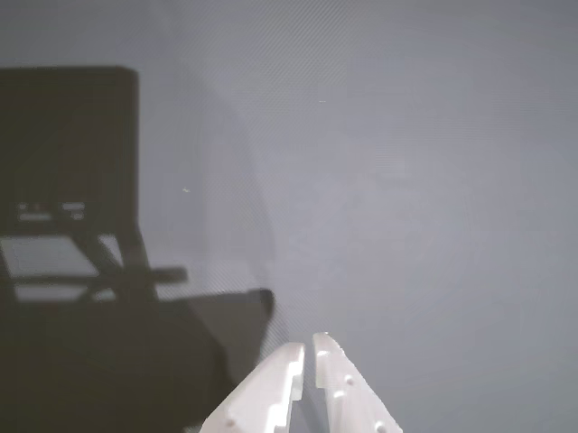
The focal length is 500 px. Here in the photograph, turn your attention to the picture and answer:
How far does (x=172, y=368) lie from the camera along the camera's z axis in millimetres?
143

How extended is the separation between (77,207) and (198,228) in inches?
1.62

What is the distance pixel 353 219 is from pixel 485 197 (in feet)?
0.134

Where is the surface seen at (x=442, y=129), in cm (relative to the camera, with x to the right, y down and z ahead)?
(3.5, -2.5, 14.1)

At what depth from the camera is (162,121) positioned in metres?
0.137

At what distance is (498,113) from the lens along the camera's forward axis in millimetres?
142

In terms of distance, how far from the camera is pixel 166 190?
138 mm

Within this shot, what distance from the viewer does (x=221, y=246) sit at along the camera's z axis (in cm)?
14.1

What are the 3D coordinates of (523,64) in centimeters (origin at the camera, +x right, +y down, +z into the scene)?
(6.4, -4.8, 14.1)

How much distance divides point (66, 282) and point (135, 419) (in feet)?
0.169

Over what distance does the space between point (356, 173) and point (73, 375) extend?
11.6 centimetres

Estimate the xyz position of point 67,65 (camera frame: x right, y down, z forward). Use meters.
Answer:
(-0.084, -0.048, 0.133)

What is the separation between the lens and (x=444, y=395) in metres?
0.148

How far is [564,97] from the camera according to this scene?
0.143 m

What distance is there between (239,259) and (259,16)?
0.236ft

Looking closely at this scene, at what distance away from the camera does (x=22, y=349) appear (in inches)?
5.41

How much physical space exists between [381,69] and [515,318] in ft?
0.292

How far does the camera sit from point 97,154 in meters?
0.136
